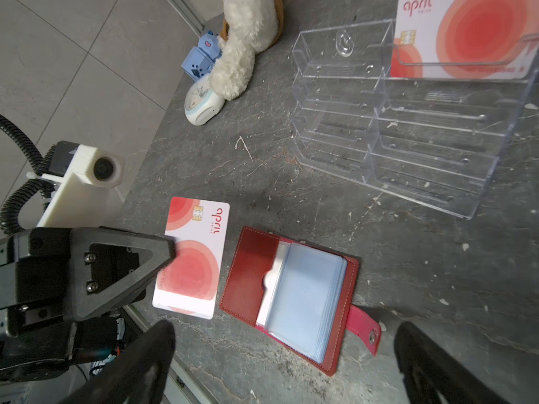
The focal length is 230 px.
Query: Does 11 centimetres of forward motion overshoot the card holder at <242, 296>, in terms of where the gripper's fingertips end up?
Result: nope
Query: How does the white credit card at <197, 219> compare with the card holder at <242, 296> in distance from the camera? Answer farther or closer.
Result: closer
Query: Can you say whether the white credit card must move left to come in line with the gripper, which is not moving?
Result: nope
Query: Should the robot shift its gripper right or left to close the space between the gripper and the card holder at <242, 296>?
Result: left
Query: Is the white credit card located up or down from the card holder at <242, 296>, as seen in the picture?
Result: up
